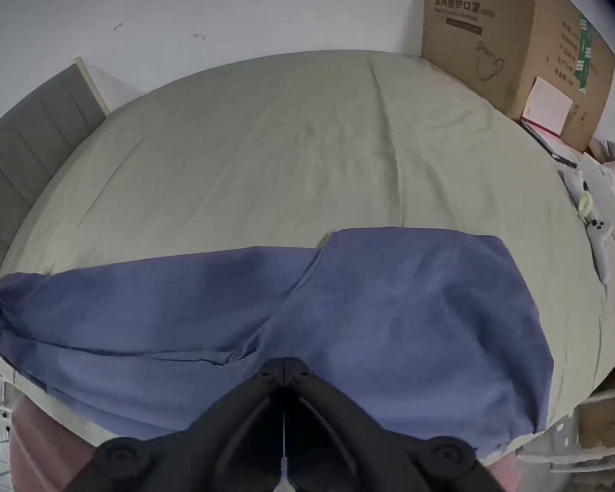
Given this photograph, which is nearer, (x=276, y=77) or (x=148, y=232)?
(x=148, y=232)

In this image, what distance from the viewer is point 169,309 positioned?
0.179m

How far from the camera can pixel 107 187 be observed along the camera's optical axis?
0.315 meters

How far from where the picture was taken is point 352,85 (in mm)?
443

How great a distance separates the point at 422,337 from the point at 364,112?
35.7 cm

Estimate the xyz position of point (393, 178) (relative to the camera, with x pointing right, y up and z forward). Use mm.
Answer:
(100, 79, 256)

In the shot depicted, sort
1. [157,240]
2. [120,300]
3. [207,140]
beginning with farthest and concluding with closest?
[207,140], [157,240], [120,300]

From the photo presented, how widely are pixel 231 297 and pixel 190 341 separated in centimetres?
5.0

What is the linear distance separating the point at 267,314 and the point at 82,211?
1.340 ft

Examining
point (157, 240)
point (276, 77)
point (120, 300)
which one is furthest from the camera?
point (276, 77)

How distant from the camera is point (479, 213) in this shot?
225 mm

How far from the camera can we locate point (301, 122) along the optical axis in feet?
1.125

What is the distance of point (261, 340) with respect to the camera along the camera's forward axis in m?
0.160

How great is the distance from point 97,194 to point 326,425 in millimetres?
488

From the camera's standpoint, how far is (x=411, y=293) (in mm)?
168

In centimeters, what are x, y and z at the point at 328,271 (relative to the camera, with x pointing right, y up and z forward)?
(1.6, -2.0, 18.3)

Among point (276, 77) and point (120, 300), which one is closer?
point (120, 300)

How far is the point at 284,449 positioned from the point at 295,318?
0.315 ft

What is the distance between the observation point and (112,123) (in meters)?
0.596

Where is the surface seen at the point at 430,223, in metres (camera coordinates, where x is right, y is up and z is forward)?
(0.125, 0.024, 0.218)

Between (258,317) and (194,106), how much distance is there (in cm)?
54.3

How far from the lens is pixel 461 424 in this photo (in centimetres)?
11.2

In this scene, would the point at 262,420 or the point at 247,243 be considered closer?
the point at 262,420
